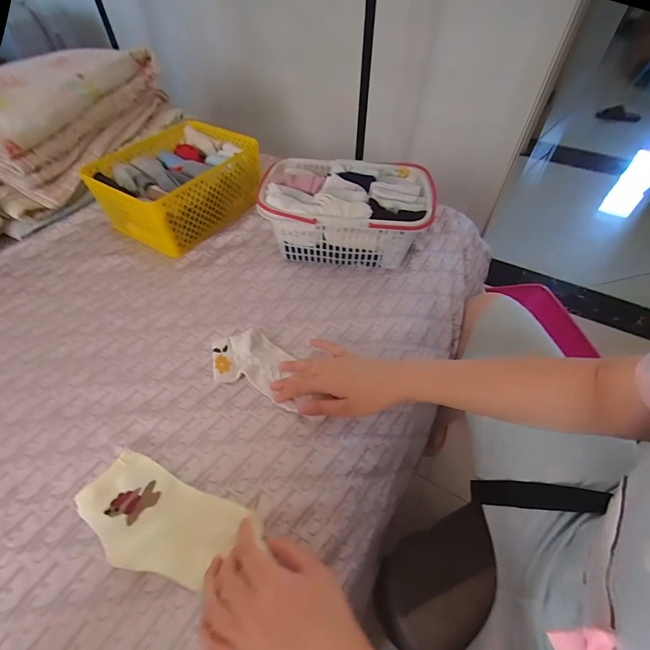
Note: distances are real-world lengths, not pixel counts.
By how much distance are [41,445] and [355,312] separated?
439 mm

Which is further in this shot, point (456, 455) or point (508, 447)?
point (456, 455)

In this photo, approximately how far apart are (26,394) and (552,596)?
643 millimetres

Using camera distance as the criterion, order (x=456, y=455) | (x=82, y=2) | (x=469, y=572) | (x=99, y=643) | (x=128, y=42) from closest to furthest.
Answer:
(x=99, y=643)
(x=469, y=572)
(x=456, y=455)
(x=82, y=2)
(x=128, y=42)

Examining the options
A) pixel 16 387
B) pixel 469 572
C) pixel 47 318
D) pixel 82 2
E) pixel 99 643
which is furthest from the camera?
pixel 82 2

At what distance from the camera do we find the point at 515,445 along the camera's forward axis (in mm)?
469

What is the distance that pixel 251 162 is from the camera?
2.153 feet

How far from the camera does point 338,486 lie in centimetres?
38.9

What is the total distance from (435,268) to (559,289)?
0.863 m

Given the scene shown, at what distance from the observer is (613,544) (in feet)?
0.734

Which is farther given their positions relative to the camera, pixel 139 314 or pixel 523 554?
pixel 139 314

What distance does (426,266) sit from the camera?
595mm

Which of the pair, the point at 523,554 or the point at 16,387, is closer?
the point at 523,554

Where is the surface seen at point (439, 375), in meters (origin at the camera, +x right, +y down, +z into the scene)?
(0.132, 0.059, 0.386)

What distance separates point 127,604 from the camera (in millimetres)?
309

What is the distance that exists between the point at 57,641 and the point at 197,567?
0.407 feet

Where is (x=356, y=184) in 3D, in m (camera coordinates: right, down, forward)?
(0.052, -0.230, 0.549)

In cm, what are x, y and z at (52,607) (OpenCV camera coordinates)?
(-25.0, 25.9, 30.8)

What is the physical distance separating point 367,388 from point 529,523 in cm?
26.4

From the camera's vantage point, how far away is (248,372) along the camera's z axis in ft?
1.510

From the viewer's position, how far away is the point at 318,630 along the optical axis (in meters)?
0.270

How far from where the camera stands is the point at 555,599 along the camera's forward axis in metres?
0.319

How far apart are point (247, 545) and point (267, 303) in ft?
1.091
